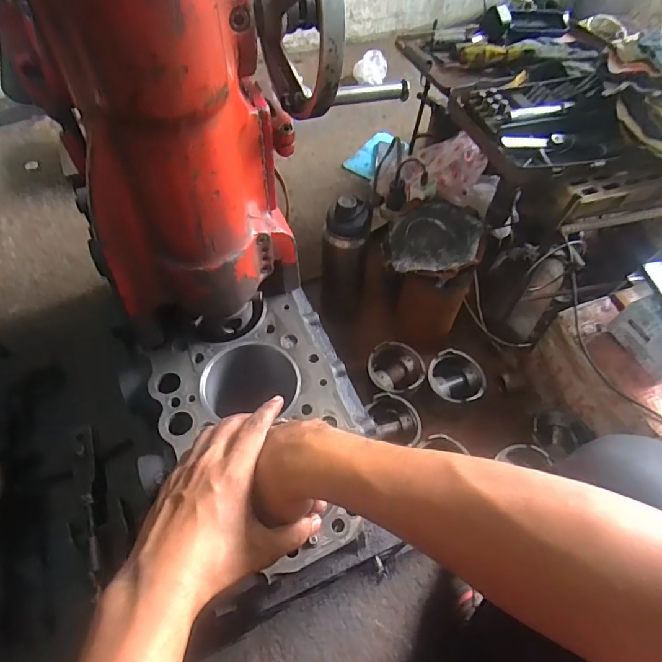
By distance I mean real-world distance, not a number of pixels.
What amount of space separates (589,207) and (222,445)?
566 millimetres

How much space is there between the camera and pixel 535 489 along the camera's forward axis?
0.242 meters

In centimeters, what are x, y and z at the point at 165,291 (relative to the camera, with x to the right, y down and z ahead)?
(-15.4, -3.7, 42.5)

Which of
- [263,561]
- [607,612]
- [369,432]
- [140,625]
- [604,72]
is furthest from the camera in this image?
[604,72]

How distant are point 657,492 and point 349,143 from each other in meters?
1.150

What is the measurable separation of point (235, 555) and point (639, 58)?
731mm

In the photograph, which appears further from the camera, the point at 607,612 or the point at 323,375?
the point at 323,375

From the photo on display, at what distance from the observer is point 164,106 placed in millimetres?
276

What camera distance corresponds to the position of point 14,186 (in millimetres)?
1068

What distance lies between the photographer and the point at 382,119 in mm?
1331

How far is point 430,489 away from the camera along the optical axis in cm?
26.2

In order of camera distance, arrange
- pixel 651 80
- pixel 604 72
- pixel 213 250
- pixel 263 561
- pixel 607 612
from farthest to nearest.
pixel 604 72, pixel 651 80, pixel 213 250, pixel 263 561, pixel 607 612

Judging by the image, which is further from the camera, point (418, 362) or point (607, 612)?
point (418, 362)

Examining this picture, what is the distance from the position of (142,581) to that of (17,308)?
2.642ft

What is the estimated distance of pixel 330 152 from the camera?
1.178 m

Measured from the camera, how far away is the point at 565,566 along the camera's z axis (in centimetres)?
21.5

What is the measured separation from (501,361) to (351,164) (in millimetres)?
631

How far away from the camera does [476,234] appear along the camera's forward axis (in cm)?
73.0

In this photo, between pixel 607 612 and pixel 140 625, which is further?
pixel 140 625

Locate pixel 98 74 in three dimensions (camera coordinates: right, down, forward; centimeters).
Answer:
(-13.4, -14.8, 26.4)

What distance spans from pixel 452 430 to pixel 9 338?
0.757 metres

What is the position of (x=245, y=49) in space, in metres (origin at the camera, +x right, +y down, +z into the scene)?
(-0.063, -0.205, 0.334)

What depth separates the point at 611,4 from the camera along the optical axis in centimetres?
145.7
